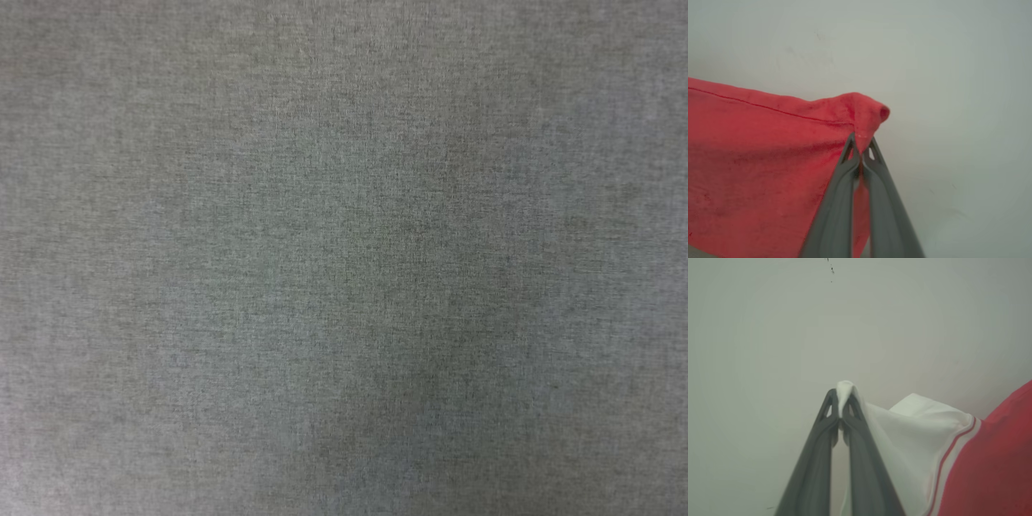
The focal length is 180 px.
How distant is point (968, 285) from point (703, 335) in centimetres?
50.7

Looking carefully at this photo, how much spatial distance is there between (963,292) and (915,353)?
0.534 feet

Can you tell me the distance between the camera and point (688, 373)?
0.252 metres

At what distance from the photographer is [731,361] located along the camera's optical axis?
26.8 cm

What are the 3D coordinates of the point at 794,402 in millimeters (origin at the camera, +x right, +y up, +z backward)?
(-107, -25, -283)

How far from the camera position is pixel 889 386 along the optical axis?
12.71 inches

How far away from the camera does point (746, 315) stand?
0.904 ft

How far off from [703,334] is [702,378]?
0.243 ft

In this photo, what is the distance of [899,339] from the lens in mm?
331

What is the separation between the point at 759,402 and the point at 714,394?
0.233 ft

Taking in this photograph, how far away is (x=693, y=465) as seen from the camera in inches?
10.25

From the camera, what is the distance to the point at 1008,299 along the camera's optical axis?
1.263 feet

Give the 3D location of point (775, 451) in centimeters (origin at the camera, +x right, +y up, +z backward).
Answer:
(-15.0, -11.5, -30.4)

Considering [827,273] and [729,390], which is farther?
[827,273]

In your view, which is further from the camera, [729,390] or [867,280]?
[867,280]

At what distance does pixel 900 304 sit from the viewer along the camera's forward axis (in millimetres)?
324

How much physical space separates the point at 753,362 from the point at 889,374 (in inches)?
9.26

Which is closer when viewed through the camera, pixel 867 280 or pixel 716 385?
pixel 716 385

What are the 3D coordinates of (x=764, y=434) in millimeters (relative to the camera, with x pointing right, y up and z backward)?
(-163, -82, -288)

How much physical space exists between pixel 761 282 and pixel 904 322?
263 millimetres

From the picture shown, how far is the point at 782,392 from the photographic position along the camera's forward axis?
27.5 centimetres
